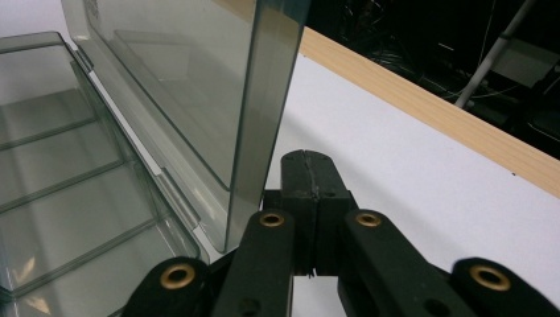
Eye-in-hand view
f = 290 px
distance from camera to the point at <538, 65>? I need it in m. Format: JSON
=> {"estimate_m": 1.137}
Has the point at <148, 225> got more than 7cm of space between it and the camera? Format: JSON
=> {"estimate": true}
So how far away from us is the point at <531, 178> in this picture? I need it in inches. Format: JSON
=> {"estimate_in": 9.2}
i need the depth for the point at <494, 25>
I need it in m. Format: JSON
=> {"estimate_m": 1.302}
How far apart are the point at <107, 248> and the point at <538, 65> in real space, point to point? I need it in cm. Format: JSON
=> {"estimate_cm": 155.2}
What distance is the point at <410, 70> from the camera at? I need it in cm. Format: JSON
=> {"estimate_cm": 163.5}
